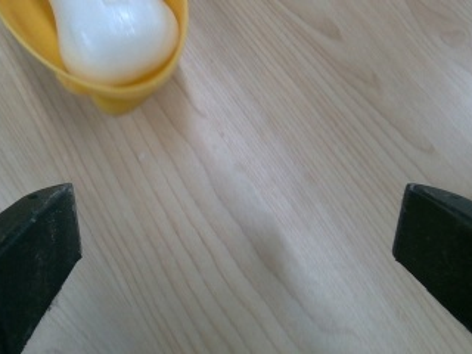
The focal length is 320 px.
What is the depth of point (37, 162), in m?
0.170
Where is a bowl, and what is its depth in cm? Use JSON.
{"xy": [27, 16], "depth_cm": 14.2}
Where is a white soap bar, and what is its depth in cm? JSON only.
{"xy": [118, 33], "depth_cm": 12.4}
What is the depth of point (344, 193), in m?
0.169
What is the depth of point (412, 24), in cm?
18.8
